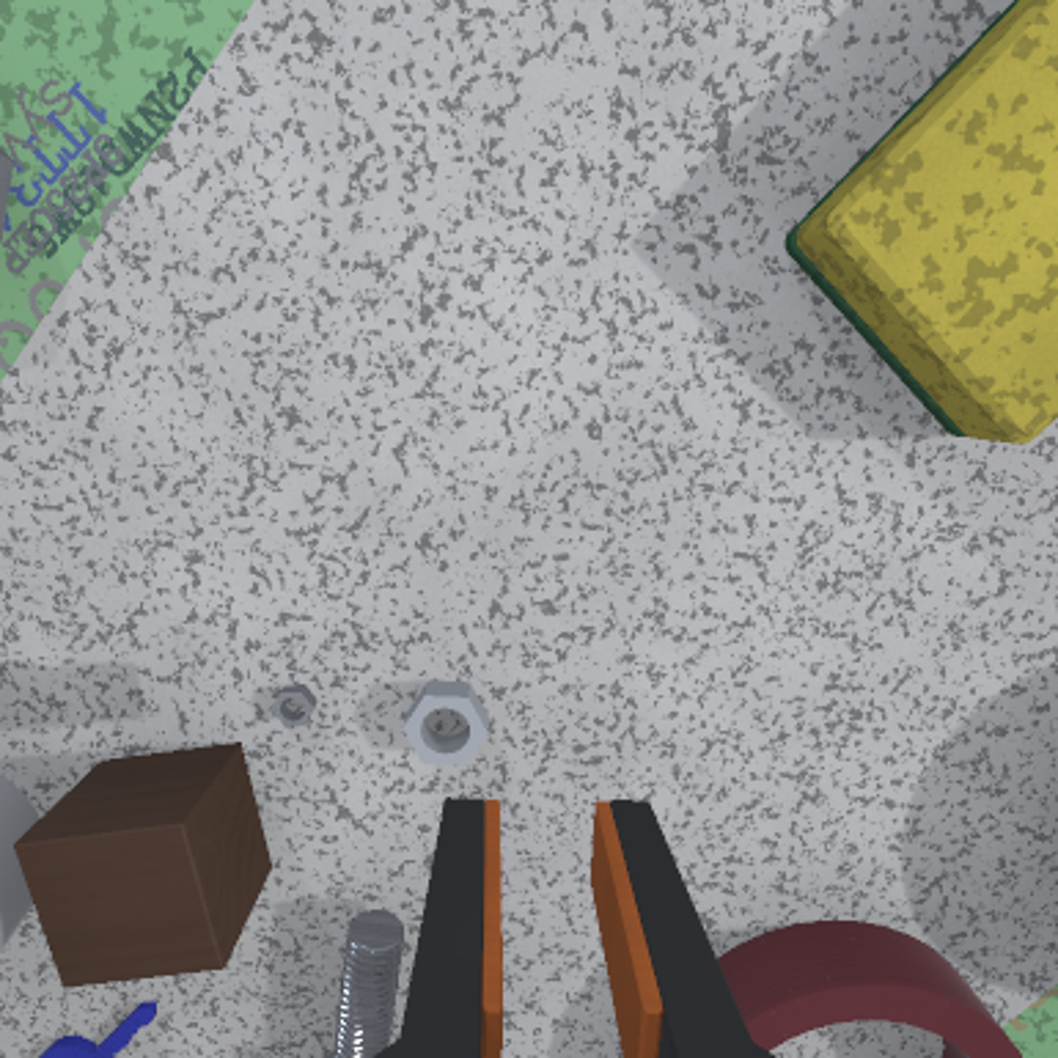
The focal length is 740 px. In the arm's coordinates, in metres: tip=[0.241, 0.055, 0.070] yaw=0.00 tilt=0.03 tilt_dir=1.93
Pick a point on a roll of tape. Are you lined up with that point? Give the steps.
Roll of tape: at (888, 985)
Where the gripper would land: (527, 661)
Offset right in the picture ≈ 0.096 m
Offset up in the picture ≈ -0.078 m
Picture right, in the arm's axes = (cos(yaw), sin(yaw)) = (cos(0.00), sin(0.00)) = (1.000, 0.000)
Picture up, in the arm's axes = (-sin(yaw), cos(yaw)) = (0.000, 1.000)
Move = offset right × picture right + offset up × picture up = 0.096 × (1.000, 0.000) + (-0.078) × (0.000, 1.000) = (0.096, -0.078) m
Goal = tip + move = (0.241, 0.055) + (0.096, -0.078) = (0.337, -0.023) m
Distance to move = √(0.096² + (-0.078)²) = 0.124 m
Lined up (within 0.02 m)? 0.124 ≥ 0.02, so no
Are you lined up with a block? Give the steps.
Block: at (149, 867)
Where the gripper would land: (527, 661)
Offset right in the picture ≈ -0.086 m
Offset up in the picture ≈ -0.036 m
Picture right, in the arm's axes = (cos(yaw), sin(yaw)) = (cos(0.00), sin(0.00)) = (1.000, 0.000)
Picture up, in the arm's axes = (-sin(yaw), cos(yaw)) = (0.000, 1.000)
Move = offset right × picture right + offset up × picture up = -0.086 × (1.000, 0.000) + (-0.036) × (0.000, 1.000) = (-0.086, -0.036) m
Goal = tip + move = (0.241, 0.055) + (-0.086, -0.036) = (0.155, 0.019) m
Distance to move = √((-0.086)² + (-0.036)²) = 0.093 m
Lined up (within 0.02 m)? 0.093 ≥ 0.02, so no
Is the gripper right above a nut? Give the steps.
Nut: at (441, 743)
Where the gripper would land: (527, 661)
Offset right in the picture ≈ -0.022 m
Offset up in the picture ≈ -0.022 m
Picture right, in the arm's axes = (cos(yaw), sin(yaw)) = (cos(0.00), sin(0.00)) = (1.000, 0.000)
Picture up, in the arm's axes = (-sin(yaw), cos(yaw)) = (0.000, 1.000)
Move = offset right × picture right + offset up × picture up = -0.022 × (1.000, 0.000) + (-0.022) × (0.000, 1.000) = (-0.022, -0.022) m
Goal = tip + move = (0.241, 0.055) + (-0.022, -0.022) = (0.219, 0.033) m
Distance to move = √((-0.022)² + (-0.022)²) = 0.031 m
Lined up (within 0.02 m)? 0.031 ≥ 0.02, so no
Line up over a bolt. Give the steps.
Bolt: at (364, 996)
Where the gripper would land: (527, 661)
Offset right in the picture ≈ -0.042 m
Offset up in the picture ≈ -0.090 m
Picture right, in the arm's axes = (cos(yaw), sin(yaw)) = (cos(0.00), sin(0.00)) = (1.000, 0.000)
Picture up, in the arm's axes = (-sin(yaw), cos(yaw)) = (0.000, 1.000)
Move = offset right × picture right + offset up × picture up = -0.042 × (1.000, 0.000) + (-0.090) × (0.000, 1.000) = (-0.042, -0.090) m
Goal = tip + move = (0.241, 0.055) + (-0.042, -0.090) = (0.199, -0.035) m
Distance to move = √((-0.042)² + (-0.090)²) = 0.099 m
Already lined up (within 0.02 m)? 0.099 ≥ 0.02, so no
